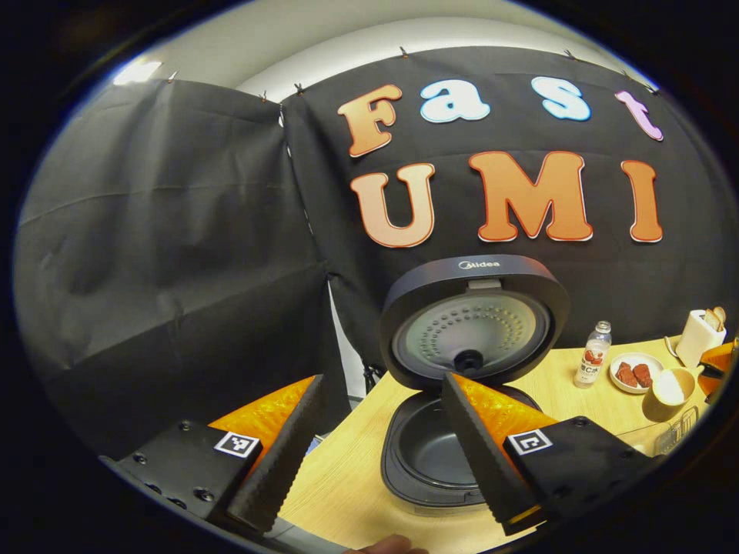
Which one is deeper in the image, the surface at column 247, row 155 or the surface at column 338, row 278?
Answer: The surface at column 338, row 278, it's more distant.
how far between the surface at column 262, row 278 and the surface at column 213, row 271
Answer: About 188 millimetres.
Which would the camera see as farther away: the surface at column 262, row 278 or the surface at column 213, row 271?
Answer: Looks like the surface at column 262, row 278.
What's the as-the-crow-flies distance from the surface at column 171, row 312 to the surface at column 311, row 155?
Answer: Straight line: 917 millimetres.
